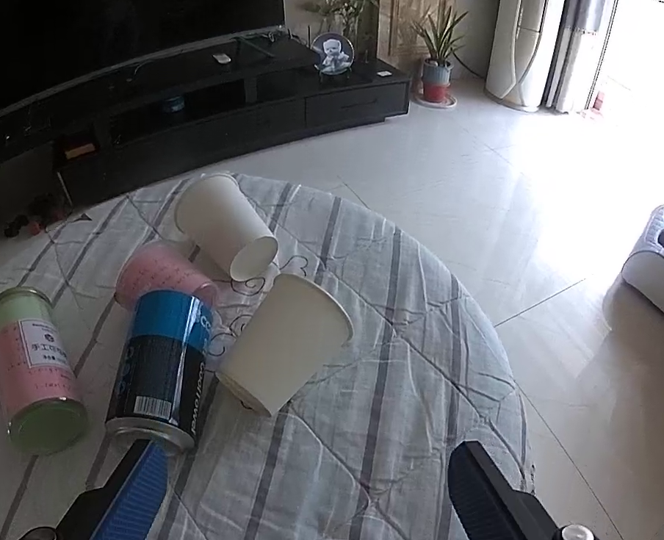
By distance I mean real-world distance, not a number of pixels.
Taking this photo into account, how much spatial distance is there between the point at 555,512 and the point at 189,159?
176.3cm

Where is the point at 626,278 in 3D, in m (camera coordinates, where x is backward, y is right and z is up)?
(-1.436, 1.101, 0.005)

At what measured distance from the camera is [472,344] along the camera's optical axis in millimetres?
373

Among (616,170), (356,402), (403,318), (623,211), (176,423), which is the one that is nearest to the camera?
(176,423)

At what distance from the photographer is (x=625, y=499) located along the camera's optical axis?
0.923 meters

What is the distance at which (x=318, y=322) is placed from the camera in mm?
317

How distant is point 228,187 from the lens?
0.418 metres

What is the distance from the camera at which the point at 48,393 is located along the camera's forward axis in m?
0.265

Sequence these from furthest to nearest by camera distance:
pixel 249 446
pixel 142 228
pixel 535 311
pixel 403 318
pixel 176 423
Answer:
pixel 535 311, pixel 142 228, pixel 403 318, pixel 249 446, pixel 176 423

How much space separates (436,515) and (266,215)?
1.117ft

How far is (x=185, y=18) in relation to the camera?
156.6cm

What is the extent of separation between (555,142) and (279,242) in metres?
2.210

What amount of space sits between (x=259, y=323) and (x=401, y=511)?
166 millimetres

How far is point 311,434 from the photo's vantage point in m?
0.316

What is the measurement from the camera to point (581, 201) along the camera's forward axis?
179.9cm

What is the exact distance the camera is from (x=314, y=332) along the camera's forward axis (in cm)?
31.6

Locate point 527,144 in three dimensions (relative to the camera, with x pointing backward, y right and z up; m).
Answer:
(-2.104, 0.989, 0.662)

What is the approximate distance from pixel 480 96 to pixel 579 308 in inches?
62.51

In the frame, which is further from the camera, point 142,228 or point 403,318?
point 142,228

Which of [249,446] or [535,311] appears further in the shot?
[535,311]

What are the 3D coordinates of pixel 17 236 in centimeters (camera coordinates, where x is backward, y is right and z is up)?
(-156.4, -130.3, 18.6)

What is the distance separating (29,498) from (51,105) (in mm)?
1721

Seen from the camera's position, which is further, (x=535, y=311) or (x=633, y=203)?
(x=633, y=203)
